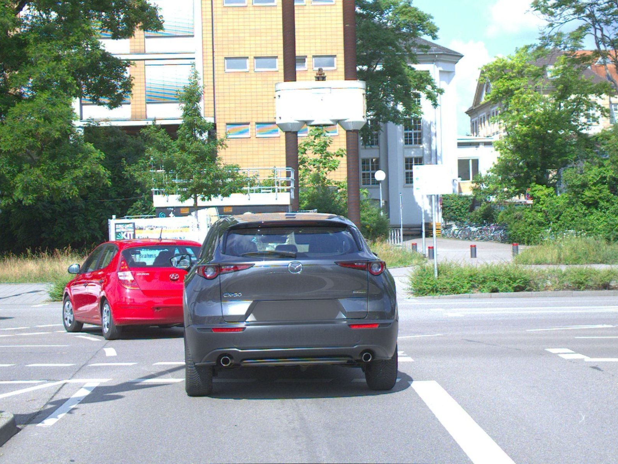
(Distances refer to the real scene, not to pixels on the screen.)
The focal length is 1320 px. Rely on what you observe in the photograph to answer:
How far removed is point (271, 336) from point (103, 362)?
523cm

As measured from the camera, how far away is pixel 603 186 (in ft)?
214

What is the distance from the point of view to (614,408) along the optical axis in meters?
10.2

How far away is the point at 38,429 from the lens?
9.54 m

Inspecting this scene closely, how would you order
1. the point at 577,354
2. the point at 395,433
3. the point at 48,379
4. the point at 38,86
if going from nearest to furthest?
the point at 395,433 < the point at 48,379 < the point at 577,354 < the point at 38,86

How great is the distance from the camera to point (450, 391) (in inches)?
445

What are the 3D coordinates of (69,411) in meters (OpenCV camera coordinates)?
(-1.90, 1.41, 10.47)

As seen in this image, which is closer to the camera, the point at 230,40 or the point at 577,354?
the point at 577,354

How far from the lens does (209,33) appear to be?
73026 millimetres

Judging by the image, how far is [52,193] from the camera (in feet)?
155

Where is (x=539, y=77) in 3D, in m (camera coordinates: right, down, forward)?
(12.56, -8.37, 72.24)

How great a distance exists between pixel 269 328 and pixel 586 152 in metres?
60.6

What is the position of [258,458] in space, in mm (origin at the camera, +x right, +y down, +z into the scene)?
(-318, 1419, 8367)

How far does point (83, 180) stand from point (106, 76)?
7.05 meters

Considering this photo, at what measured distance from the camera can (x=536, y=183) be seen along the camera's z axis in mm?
72841

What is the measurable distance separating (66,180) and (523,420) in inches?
1535

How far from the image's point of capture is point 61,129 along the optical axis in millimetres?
46157

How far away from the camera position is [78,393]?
11791 millimetres

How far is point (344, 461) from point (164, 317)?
34.2 ft

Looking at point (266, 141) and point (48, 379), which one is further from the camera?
point (266, 141)

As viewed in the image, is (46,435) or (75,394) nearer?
(46,435)

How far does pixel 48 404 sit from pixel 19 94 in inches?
1506

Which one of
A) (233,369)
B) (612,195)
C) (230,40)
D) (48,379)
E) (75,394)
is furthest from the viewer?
(230,40)
